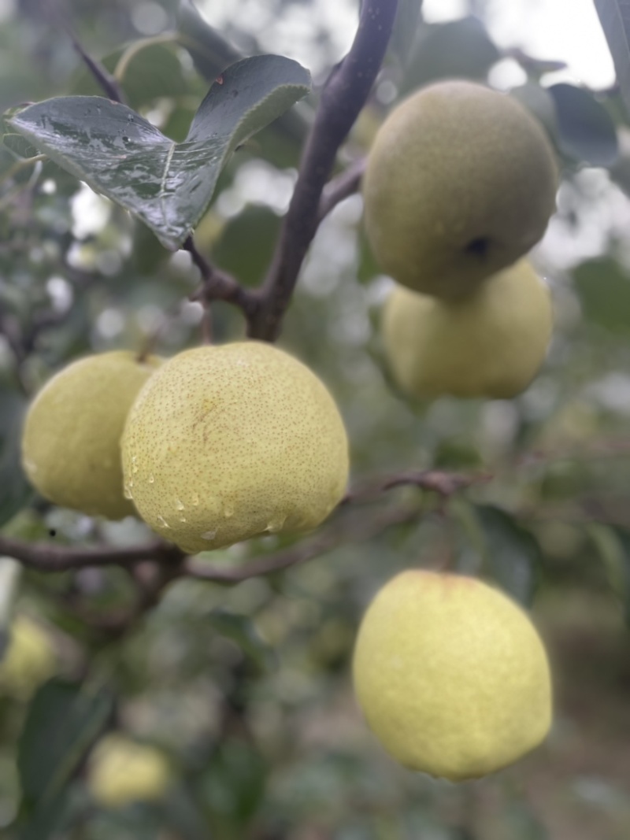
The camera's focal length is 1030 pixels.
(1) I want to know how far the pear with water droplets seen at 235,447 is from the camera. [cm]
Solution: Roughly 37.9 cm from the viewpoint.
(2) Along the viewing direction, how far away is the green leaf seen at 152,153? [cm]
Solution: It's roughly 34.0 cm from the lens.
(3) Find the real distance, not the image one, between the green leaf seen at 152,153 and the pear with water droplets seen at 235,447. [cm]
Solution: Around 10.8 cm.
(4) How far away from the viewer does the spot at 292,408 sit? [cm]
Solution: Depth: 39.3 cm.
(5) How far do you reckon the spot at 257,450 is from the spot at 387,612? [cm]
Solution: Best guess: 14.8 cm.
